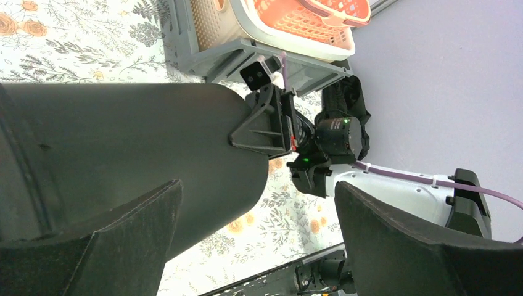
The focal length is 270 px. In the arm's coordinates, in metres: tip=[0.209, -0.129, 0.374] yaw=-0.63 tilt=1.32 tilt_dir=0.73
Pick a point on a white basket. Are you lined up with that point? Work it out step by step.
White basket: at (227, 21)
Where the gripper would land if lowered straight down: (114, 227)
Error right in the image ≈ 0.089 m
Error up in the image ≈ 0.360 m
Image right, in the arm's axes = (cos(yaw), sin(yaw)) = (cos(-0.63), sin(-0.63)) = (0.808, -0.589)
Image up, in the arm's axes = (-sin(yaw), cos(yaw)) = (0.589, 0.808)
Move = error right × image right + error up × image up = 0.089 × (0.808, -0.589) + 0.360 × (0.589, 0.808) = (0.284, 0.238) m
Target = tip + move = (0.209, -0.129) + (0.284, 0.238) = (0.493, 0.109) m
Length of the move = √(0.284² + 0.238²) = 0.371 m
Lined up (within 0.02 m)? 0.371 ≥ 0.02, so no
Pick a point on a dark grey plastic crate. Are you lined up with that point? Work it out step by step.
Dark grey plastic crate: at (216, 64)
Where the gripper would land if lowered straight down: (114, 227)
Error right in the image ≈ 0.113 m
Error up in the image ≈ 0.321 m
Image right, in the arm's axes = (cos(yaw), sin(yaw)) = (cos(-0.63), sin(-0.63)) = (0.808, -0.589)
Image up, in the arm's axes = (-sin(yaw), cos(yaw)) = (0.589, 0.808)
Move = error right × image right + error up × image up = 0.113 × (0.808, -0.589) + 0.321 × (0.589, 0.808) = (0.280, 0.193) m
Target = tip + move = (0.209, -0.129) + (0.280, 0.193) = (0.489, 0.064) m
Length of the move = √(0.280² + 0.193²) = 0.340 m
Lined up (within 0.02 m)? 0.340 ≥ 0.02, so no
